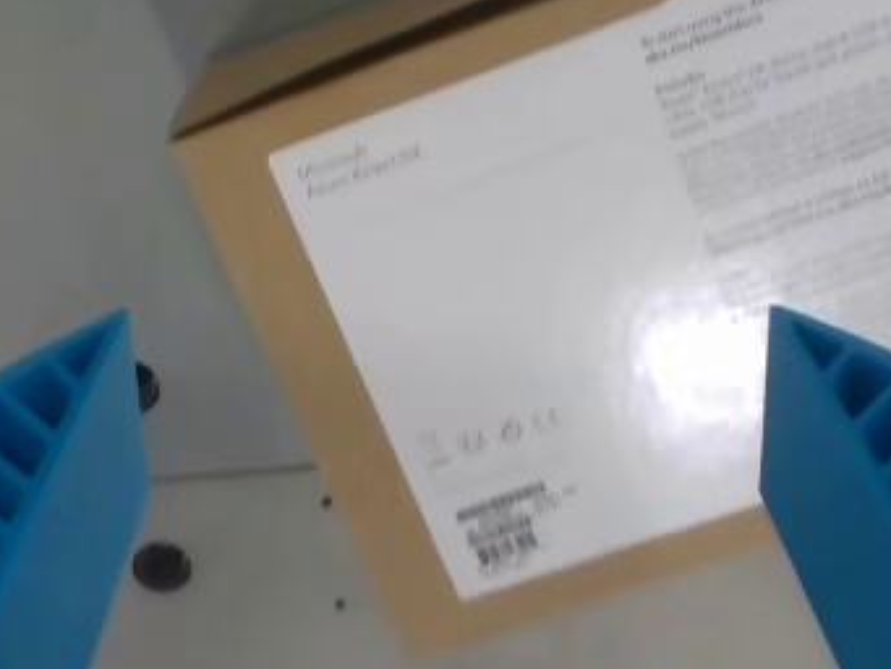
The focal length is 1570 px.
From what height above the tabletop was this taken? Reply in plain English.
The camera is at 406mm.

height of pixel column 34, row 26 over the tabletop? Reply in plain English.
It's 0mm up.

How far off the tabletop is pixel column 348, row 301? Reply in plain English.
It's 63mm up.

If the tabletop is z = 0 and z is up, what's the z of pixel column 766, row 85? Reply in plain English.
Its height is 62mm.

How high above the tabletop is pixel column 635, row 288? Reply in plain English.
Its height is 63mm.

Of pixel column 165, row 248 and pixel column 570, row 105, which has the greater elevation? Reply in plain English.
Pixel column 570, row 105 is higher.

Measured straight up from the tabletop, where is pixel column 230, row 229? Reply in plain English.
Its height is 62mm.

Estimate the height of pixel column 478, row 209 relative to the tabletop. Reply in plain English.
It's 62mm up.

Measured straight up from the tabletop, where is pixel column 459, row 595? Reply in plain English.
It's 64mm up.

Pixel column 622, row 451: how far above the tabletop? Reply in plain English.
Its height is 63mm.

